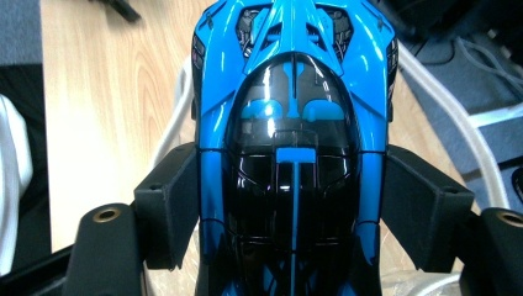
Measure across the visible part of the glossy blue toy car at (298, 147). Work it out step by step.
Physical span ~ 5.5 cm
Edge pixels: (197, 147), (385, 147)
Apparent span = 385 - 197 = 188 px
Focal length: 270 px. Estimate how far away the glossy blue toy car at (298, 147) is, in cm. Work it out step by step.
Depth = focal length * physical span / apparent span = 270 * 5.5 / 188 = 7.9 cm
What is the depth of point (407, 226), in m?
0.07
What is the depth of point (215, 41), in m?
0.08
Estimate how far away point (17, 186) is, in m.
0.32
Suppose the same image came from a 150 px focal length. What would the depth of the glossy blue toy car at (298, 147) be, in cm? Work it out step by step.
Depth = focal length * physical span / apparent span = 150 * 5.5 / 188 = 4.4 cm
